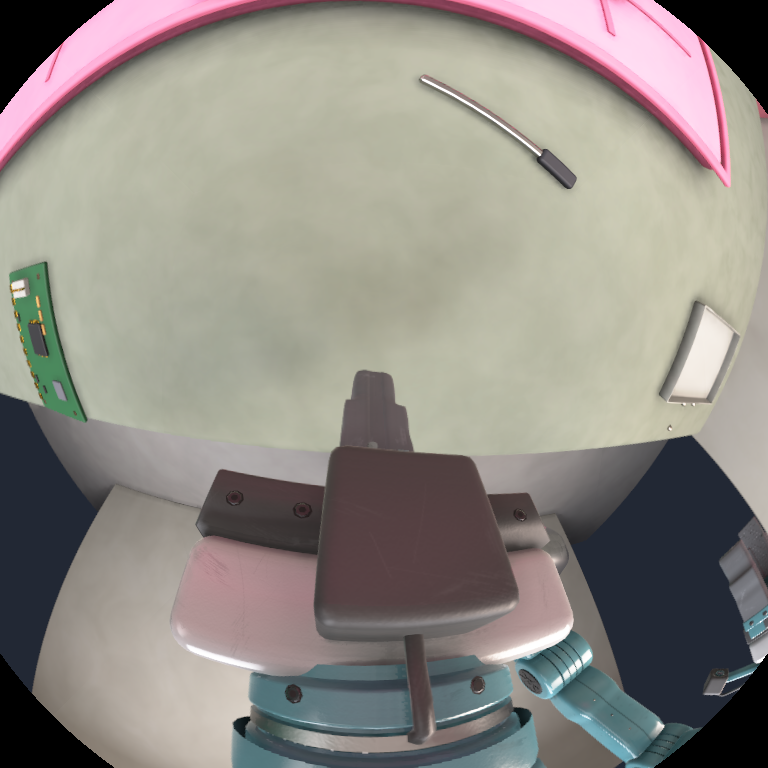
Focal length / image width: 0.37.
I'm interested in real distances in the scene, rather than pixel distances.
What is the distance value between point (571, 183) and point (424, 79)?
125mm

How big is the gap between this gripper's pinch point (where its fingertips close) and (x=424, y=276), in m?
0.09

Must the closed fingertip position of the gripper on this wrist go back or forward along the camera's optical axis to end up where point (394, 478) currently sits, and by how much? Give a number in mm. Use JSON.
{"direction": "back", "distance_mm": 108}

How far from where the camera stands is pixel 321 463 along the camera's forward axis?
4.104ft

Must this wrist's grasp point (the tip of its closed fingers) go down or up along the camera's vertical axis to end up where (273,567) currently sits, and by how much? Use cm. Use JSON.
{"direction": "down", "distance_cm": 3.4}

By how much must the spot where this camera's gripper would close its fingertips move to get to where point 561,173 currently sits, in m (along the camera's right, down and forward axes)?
(0.134, -0.155, -0.025)

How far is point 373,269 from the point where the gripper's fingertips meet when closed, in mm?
84

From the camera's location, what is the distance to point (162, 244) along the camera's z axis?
0.15 m

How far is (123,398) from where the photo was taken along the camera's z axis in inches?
8.67

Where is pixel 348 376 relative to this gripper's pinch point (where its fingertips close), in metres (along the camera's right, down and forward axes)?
(-0.020, -0.011, 0.063)

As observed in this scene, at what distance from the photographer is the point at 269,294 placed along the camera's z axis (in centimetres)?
18.3

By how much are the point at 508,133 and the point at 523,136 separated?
11mm

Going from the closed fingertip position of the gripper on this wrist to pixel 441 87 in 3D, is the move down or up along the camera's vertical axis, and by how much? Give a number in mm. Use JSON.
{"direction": "up", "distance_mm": 195}

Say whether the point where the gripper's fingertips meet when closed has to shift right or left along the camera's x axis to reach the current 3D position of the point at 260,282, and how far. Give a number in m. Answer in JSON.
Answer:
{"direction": "left", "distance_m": 0.080}

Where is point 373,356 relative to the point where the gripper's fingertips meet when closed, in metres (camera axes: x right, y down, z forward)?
(0.000, -0.026, 0.055)

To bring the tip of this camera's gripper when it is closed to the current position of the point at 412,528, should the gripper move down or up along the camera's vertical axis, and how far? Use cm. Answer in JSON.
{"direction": "down", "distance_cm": 1.8}

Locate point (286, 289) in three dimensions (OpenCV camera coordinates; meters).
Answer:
(-0.068, -0.066, 0.183)

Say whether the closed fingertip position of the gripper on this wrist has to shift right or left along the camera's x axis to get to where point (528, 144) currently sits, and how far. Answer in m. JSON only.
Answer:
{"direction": "right", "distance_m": 0.106}

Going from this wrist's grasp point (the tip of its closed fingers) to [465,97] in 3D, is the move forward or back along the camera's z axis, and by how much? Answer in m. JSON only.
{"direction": "back", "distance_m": 0.048}
